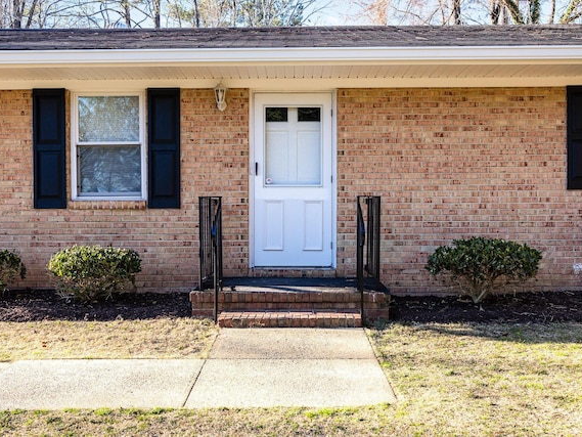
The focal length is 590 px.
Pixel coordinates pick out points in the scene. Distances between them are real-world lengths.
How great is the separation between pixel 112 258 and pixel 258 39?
2920 millimetres

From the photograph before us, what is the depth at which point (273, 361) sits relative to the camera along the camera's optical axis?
446 cm

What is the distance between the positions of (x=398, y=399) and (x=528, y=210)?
13.3 feet

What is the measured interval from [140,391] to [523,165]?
5.08 m

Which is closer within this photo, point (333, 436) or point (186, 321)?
point (333, 436)

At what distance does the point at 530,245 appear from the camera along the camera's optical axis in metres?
6.86

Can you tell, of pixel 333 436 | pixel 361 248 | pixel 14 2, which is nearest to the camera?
pixel 333 436

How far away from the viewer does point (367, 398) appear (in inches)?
144

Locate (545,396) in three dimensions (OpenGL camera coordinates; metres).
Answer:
(1.59, -1.11, -3.67)

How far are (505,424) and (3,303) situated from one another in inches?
208

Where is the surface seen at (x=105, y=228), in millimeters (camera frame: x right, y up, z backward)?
(-2188, -121, -6916)

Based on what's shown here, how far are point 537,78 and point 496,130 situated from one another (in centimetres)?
73

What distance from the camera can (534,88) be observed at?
6843mm

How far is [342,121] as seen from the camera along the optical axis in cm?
685

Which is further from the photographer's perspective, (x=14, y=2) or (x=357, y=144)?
(x=14, y=2)

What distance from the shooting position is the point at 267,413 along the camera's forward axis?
343 cm

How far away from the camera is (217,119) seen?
6.88m

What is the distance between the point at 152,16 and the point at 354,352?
17.2 metres

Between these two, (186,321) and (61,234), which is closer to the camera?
(186,321)

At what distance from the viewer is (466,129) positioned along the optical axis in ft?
22.5

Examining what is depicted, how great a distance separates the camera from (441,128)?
270 inches

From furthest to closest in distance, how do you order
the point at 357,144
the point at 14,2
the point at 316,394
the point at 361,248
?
the point at 14,2 → the point at 357,144 → the point at 361,248 → the point at 316,394

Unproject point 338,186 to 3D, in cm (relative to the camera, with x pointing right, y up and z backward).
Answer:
(55, 37, -685)
